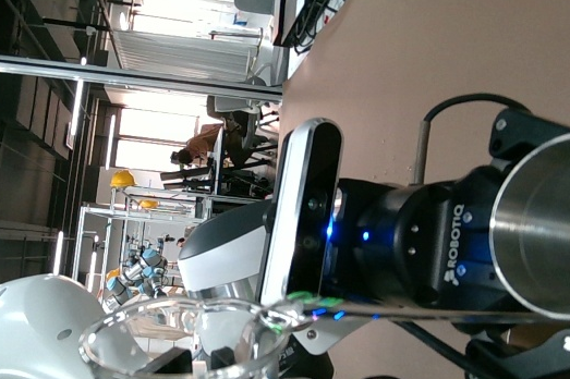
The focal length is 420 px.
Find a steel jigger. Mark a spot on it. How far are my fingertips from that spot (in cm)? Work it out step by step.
Where the fingertips would meet: at (204, 354), depth: about 16.4 cm
Steel jigger: at (535, 232), depth: about 14.0 cm
Forward = object depth - fingertip depth = 14.0 - 16.4 = -2.4 cm
Right of the fingertips: about 11.3 cm
Down from the fingertips: about -4.9 cm
Total distance = sqrt(forward^2 + right^2 + down^2) = sqrt((-2.4)^2 + 11.3^2 + (-4.9)^2) = 12.5 cm
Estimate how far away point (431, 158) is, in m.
0.512
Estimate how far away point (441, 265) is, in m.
0.171
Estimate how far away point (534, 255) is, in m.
0.141
